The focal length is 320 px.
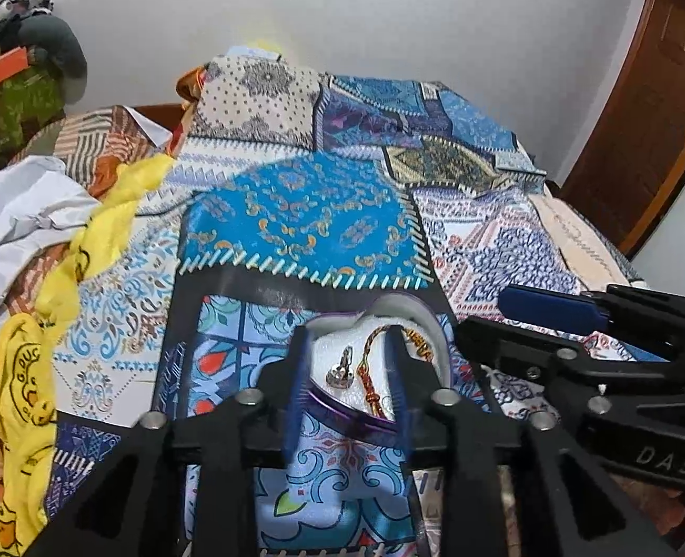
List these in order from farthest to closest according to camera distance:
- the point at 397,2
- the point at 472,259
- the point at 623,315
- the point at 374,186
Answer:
1. the point at 397,2
2. the point at 374,186
3. the point at 472,259
4. the point at 623,315

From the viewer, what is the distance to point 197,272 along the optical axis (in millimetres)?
227

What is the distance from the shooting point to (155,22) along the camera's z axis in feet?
2.826

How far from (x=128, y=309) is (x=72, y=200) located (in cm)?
44.0

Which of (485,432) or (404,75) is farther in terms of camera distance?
(404,75)

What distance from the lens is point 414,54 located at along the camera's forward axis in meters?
1.214

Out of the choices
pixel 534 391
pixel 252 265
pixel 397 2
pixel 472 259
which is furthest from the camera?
pixel 397 2

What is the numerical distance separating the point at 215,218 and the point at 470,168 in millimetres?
436

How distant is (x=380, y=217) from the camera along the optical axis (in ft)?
1.022

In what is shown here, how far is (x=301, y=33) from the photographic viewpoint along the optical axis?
1077 millimetres

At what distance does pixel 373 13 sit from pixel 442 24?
335 mm

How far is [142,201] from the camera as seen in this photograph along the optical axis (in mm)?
336

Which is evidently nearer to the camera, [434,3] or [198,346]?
[198,346]

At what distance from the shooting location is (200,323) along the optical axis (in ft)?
0.651

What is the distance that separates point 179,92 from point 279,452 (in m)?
0.786

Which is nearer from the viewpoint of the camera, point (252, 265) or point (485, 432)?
point (485, 432)

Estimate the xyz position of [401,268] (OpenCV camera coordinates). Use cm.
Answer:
(5.2, -0.9, 28.4)

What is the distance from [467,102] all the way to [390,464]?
0.872 metres

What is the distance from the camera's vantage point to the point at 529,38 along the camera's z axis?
112.8 centimetres

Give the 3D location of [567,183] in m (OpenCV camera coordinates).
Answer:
(1.629, -0.657, 1.851)

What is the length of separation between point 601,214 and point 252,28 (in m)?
2.166

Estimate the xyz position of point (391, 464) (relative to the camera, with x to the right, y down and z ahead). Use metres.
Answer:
(0.028, 0.109, 0.165)

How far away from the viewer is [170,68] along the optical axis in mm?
1052
